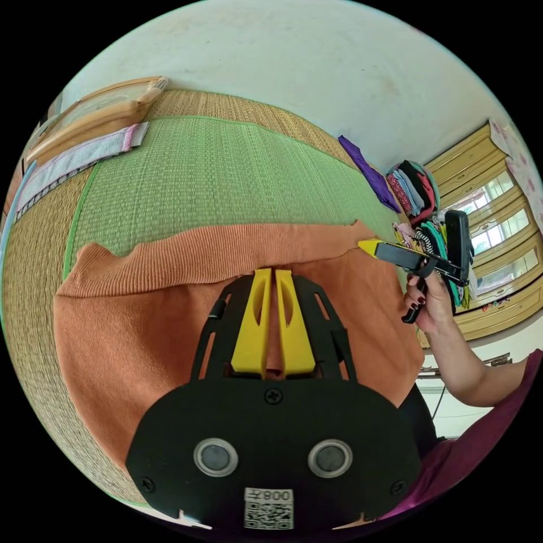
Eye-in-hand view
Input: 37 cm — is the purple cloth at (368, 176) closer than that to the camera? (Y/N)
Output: N
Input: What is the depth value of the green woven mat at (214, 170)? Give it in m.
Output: 0.323 m
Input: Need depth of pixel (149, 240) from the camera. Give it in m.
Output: 0.220 m
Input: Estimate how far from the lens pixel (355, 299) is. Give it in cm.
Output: 34.9 cm
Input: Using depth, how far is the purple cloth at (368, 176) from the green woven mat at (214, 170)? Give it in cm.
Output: 110.7 cm
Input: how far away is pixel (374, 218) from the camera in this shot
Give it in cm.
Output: 70.7 cm
